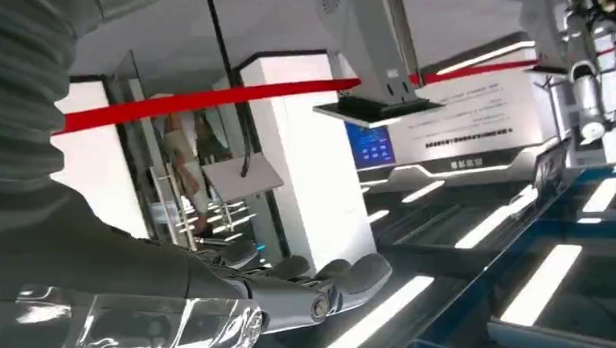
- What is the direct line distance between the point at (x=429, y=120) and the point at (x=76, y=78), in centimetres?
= 558.7
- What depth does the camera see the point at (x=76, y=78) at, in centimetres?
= 281.8
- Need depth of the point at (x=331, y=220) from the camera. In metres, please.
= 3.598
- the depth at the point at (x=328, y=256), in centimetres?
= 351.4
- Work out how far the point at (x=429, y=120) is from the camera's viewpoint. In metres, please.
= 6.525
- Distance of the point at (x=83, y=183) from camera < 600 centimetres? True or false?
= true
